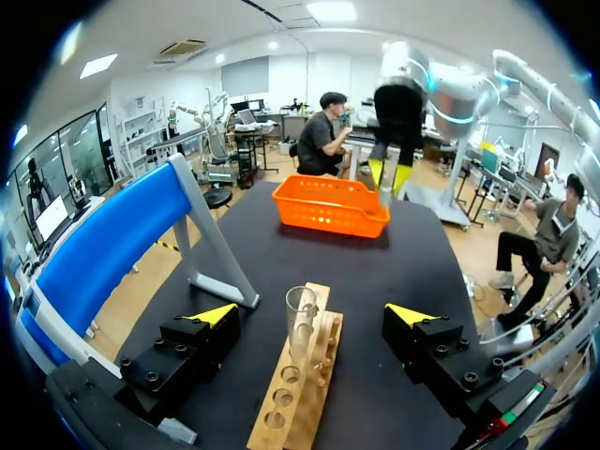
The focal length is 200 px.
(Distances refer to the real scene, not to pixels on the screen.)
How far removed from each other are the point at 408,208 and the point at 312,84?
5003 millimetres

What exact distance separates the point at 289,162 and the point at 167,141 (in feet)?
7.165

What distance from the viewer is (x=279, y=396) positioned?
0.162m

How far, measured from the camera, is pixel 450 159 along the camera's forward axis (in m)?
3.579

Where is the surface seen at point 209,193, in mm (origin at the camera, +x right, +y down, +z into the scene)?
(-877, -361, 1564)

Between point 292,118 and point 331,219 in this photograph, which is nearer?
point 331,219

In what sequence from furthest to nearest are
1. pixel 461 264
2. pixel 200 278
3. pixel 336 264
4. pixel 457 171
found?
1. pixel 457 171
2. pixel 461 264
3. pixel 336 264
4. pixel 200 278

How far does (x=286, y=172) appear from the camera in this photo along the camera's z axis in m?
2.852

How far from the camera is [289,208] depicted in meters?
0.491

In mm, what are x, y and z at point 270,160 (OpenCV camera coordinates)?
(-690, -1303, 3293)

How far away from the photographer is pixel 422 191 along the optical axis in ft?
7.563

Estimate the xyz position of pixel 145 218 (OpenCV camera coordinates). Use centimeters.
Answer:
(-17.2, -1.7, 15.6)

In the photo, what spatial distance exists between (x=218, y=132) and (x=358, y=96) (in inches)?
139.22

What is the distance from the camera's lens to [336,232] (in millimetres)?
514

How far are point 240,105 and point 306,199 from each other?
556.0cm

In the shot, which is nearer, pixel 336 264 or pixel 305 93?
pixel 336 264

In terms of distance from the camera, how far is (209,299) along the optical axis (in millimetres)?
342

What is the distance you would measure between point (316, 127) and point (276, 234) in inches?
57.28

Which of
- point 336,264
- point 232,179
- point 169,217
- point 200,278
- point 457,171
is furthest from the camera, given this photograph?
point 232,179

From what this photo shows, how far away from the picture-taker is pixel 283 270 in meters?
0.412

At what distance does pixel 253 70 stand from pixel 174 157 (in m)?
5.980

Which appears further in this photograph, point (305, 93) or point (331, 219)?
point (305, 93)

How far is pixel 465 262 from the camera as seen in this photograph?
1.447m
